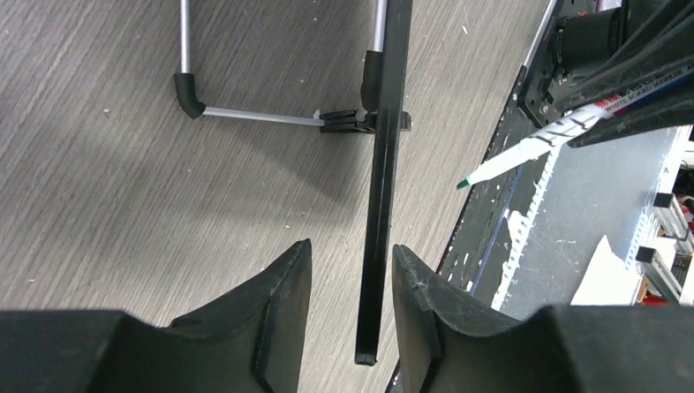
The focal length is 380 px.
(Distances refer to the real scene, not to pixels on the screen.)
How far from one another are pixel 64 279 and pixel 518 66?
44.6 cm

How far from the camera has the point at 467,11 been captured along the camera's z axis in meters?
0.362

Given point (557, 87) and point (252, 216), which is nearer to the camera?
point (252, 216)

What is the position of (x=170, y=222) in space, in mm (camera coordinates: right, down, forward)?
(-107, 16, 235)

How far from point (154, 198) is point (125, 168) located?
0.022 metres

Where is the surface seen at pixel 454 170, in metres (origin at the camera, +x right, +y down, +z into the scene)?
(0.107, -0.026, 0.378)

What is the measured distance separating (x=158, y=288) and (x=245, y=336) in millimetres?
202

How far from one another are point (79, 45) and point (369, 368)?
0.318m

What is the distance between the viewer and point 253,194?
26.3 cm

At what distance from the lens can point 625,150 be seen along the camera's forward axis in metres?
0.612

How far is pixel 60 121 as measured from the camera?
0.652ft

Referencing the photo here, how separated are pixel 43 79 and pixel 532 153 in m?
0.240

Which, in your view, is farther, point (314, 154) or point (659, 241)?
point (659, 241)

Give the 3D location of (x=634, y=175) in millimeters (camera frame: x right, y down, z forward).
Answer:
(502, -37, 648)

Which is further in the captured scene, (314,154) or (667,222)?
(667,222)

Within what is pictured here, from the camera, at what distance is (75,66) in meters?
0.200

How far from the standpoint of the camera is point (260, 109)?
10.15 inches

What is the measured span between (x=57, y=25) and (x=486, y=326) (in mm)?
237

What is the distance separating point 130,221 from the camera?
22.2 cm

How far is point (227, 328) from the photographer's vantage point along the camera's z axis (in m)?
0.065

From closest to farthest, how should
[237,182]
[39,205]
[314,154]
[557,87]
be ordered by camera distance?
[39,205] < [237,182] < [314,154] < [557,87]

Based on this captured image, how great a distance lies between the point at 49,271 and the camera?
20.3 cm

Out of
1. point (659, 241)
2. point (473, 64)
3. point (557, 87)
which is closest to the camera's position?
point (473, 64)
